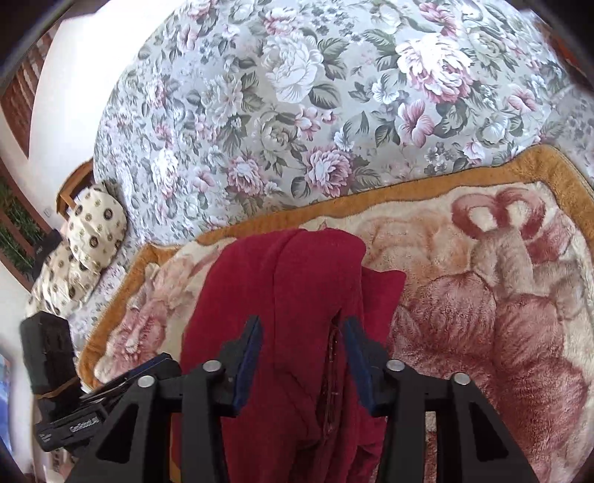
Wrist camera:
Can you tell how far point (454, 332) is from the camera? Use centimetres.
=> 14.5cm.
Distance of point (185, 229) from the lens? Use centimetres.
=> 53.0cm.
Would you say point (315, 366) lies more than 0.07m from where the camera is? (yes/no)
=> Yes.
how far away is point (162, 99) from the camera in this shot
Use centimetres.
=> 34.7cm.
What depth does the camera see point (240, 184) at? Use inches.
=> 15.7in.
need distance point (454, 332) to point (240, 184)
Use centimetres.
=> 39.9cm.
